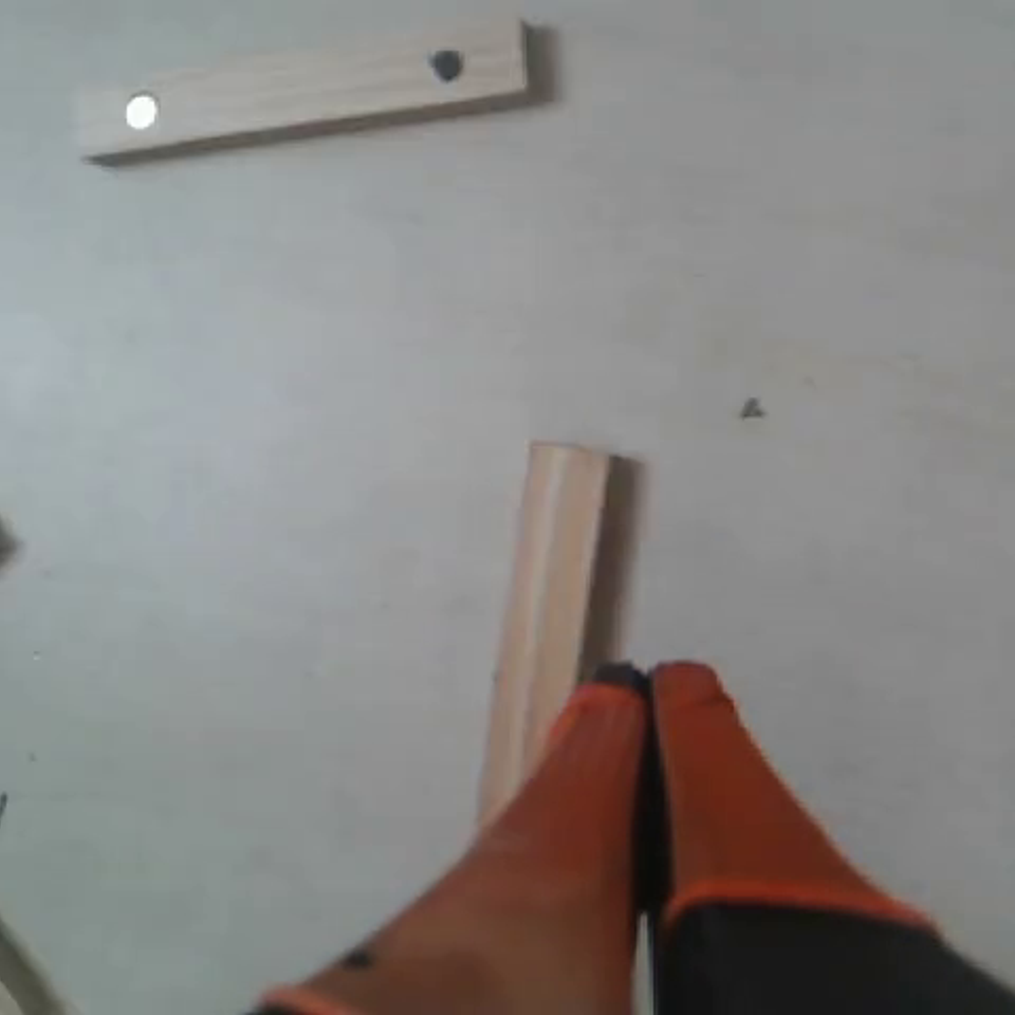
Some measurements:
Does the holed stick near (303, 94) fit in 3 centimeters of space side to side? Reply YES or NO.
YES
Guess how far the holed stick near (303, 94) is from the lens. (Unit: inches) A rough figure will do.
The holed stick near (303, 94) sits about 9 inches away.
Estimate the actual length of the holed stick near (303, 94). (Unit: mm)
It comes to about 111 millimeters.
